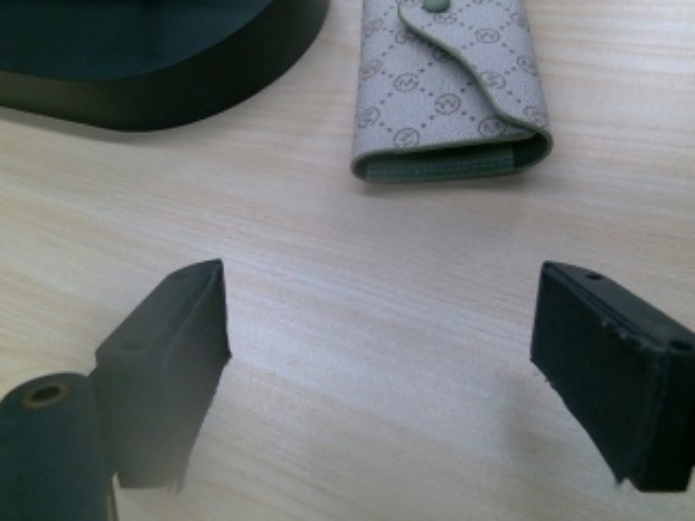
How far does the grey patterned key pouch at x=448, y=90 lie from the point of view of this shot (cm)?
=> I'd estimate 16.0 centimetres.
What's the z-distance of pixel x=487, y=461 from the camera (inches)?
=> About 4.8 inches from the camera.
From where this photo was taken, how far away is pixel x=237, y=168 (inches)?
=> It's about 7.5 inches away.
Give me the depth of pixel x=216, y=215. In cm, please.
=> That's 18.0 centimetres.
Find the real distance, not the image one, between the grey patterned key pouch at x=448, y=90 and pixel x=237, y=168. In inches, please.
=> It comes to 3.4 inches.
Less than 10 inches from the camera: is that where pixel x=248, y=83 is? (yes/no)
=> yes
